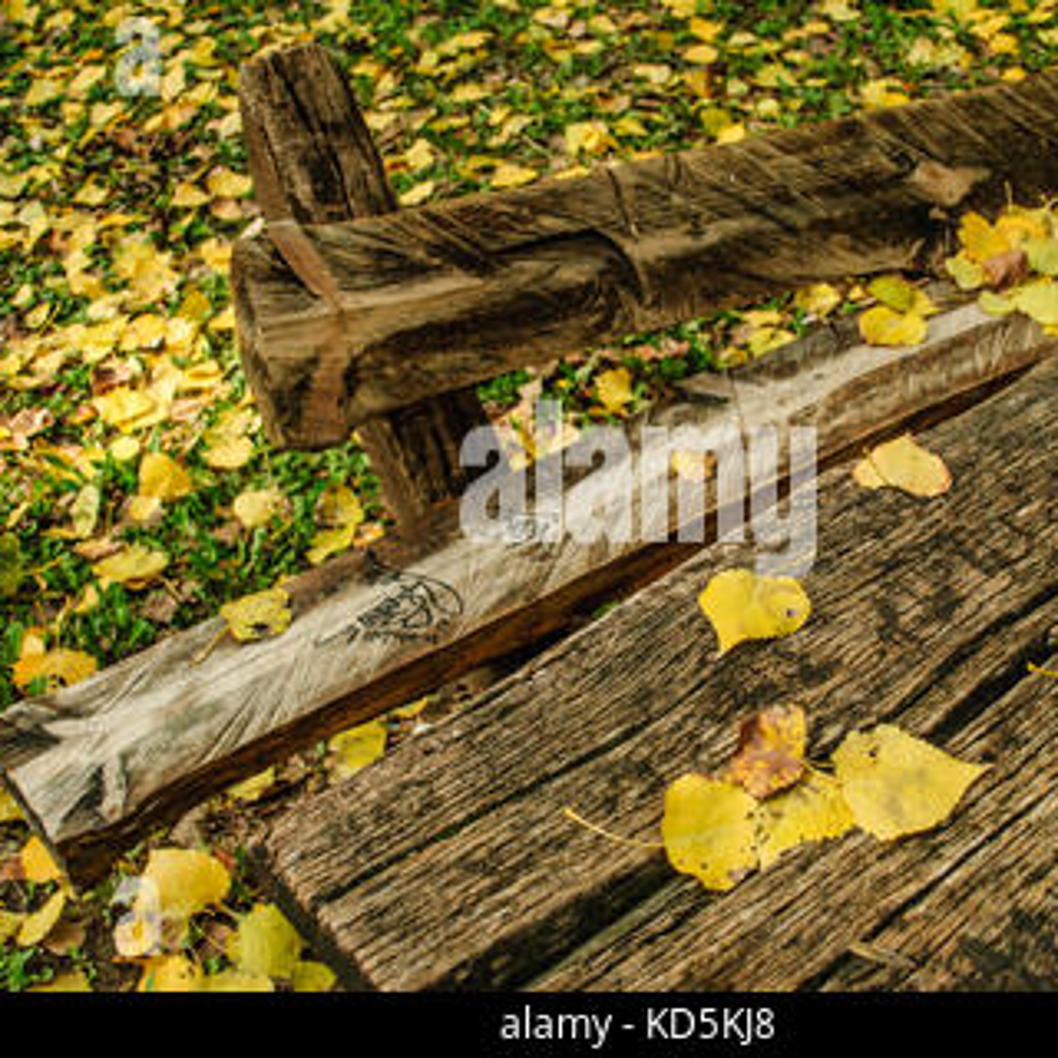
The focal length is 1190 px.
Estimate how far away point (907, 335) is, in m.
0.865
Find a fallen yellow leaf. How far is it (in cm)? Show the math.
Location: (900, 781)
Endpoints: (834, 768), (963, 791)
Size in pixels = sqrt((963 - 834)^2 + (791 - 768)^2) = 131 px
Physical size: about 6.1 cm
Distance = focal length * physical size / size in pixels = 1190 * 6.1 / 131 = 55.4 cm
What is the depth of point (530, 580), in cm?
75.3
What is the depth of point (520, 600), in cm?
74.8
